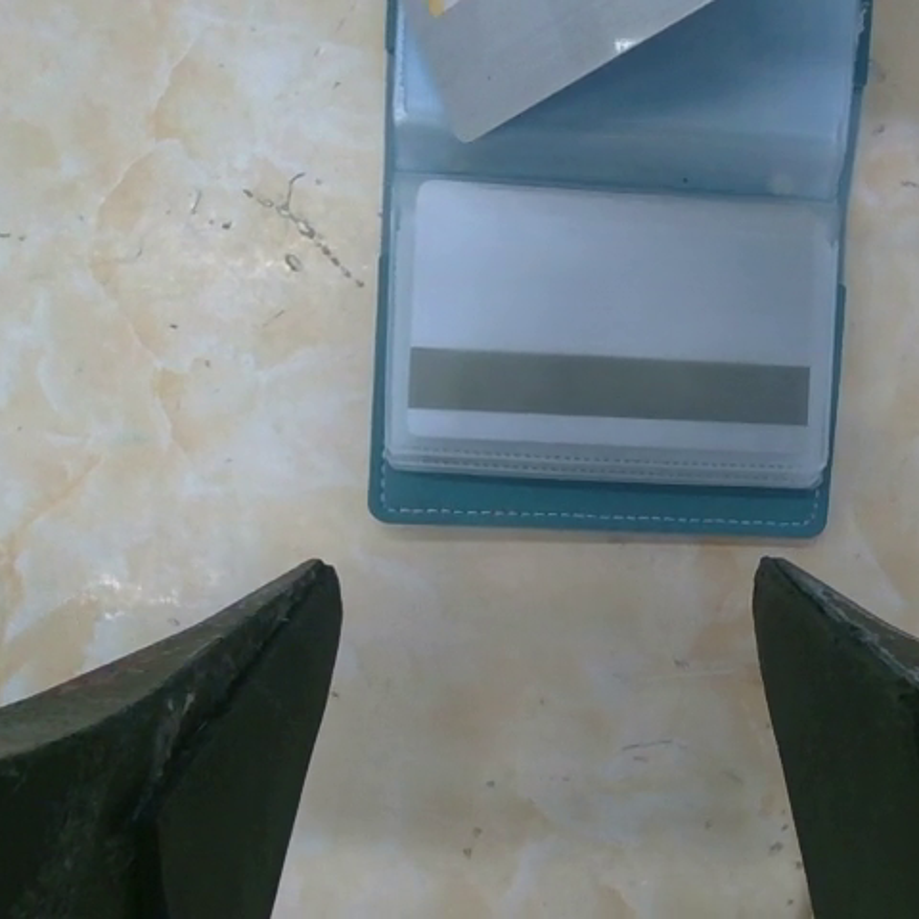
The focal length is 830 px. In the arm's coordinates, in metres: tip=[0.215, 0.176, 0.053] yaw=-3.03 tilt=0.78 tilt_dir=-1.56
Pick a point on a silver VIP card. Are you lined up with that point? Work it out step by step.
Silver VIP card: pixel (508, 48)
Going straight down, the gripper lands at: (531, 536)
Offset right in the image ~ -0.006 m
Offset up in the image ~ 0.096 m
Image right, in the arm's axes = (cos(yaw), sin(yaw)) = (cos(-3.03), sin(-3.03)) = (-0.994, -0.111)
Image up, in the arm's axes = (-sin(yaw), cos(yaw)) = (0.111, -0.994)
Move = offset right * image right + offset up * image up = -0.006 * (-0.994, -0.111) + 0.096 * (0.111, -0.994) = (0.017, -0.095) m
Target = tip + move = (0.215, 0.176) + (0.017, -0.095) = (0.232, 0.081) m
Length of the move = sqrt(0.017**2 + (-0.095)**2) = 0.097 m
Lined up (within 0.02 m)? 0.097 >= 0.02, so no
